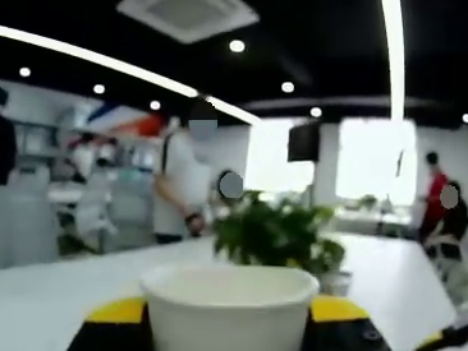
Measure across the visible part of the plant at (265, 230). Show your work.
Physical size ≈ 34.9 cm
Opposite edges: (215, 222), (338, 242)
Size in pixels = √((338 - 215)² + (242 - 222)²) = 125 px
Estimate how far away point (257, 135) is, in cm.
605.4
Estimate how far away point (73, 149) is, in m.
4.577
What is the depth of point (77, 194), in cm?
249.5
